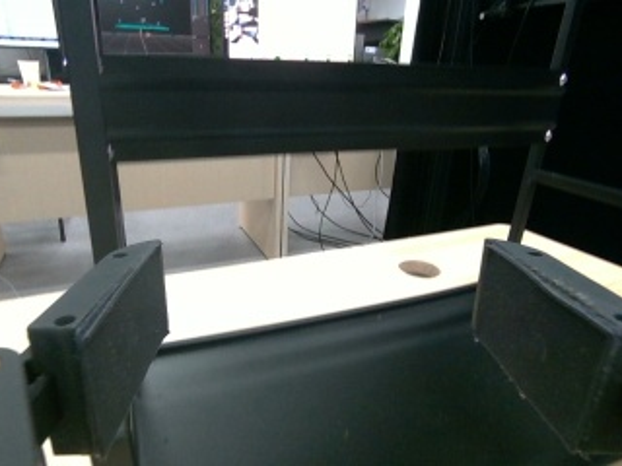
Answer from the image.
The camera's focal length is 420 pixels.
depth at the point at column 22, row 26: 285 cm
distance between the point at column 621, row 72 and the point at column 420, row 41: 48 cm
Euclidean distance the point at column 207, row 230 to the point at column 121, row 144: 181 cm
proximity winner the point at column 621, row 72 vs the point at column 121, row 144: the point at column 121, row 144
the point at column 420, row 41 z distance from camera: 120 cm
the point at column 442, row 247 distance from viewpoint: 50 cm
the point at column 207, row 230 depth from viewpoint: 198 cm
the point at column 430, row 315 depth from viewpoint: 34 cm
